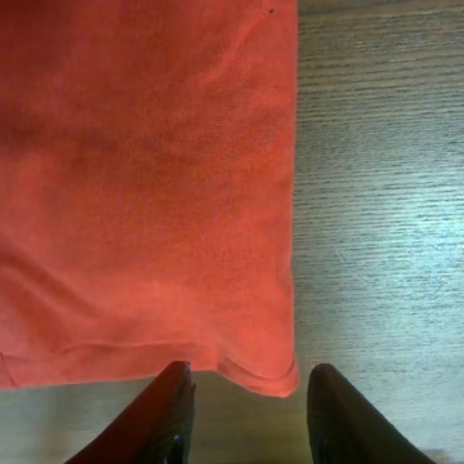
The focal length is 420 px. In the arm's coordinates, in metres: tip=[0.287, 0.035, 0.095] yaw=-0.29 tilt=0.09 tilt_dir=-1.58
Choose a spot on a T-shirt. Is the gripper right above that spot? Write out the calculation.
T-shirt: at (67, 129)
Where the gripper would land: (244, 210)
Gap right in the image ≈ -0.066 m
Gap up in the image ≈ 0.033 m
Image right, in the arm's axes = (cos(yaw), sin(yaw)) = (cos(-0.29), sin(-0.29)) = (0.958, -0.286)
Image up, in the arm's axes = (-sin(yaw), cos(yaw)) = (0.286, 0.958)
Move = gap right × image right + gap up × image up = -0.066 × (0.958, -0.286) + 0.033 × (0.286, 0.958) = (-0.054, 0.050) m
Goal = tip + move = (0.287, 0.035) + (-0.054, 0.050) = (0.233, 0.085) m
Distance to move = √((-0.054)² + 0.050²) = 0.074 m
Lined up (within 0.02 m)? 0.074 ≥ 0.02, so no
